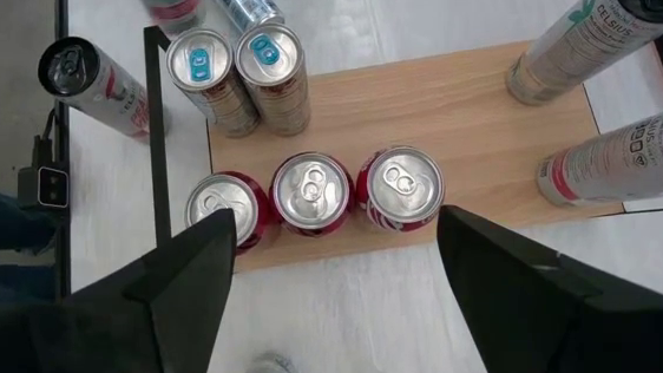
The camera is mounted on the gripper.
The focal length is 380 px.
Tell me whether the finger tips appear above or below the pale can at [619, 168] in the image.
below
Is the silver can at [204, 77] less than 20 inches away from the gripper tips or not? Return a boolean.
true
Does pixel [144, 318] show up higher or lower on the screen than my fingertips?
lower
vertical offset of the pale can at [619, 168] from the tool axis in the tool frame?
1.6 inches down
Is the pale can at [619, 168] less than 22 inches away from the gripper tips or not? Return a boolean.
true
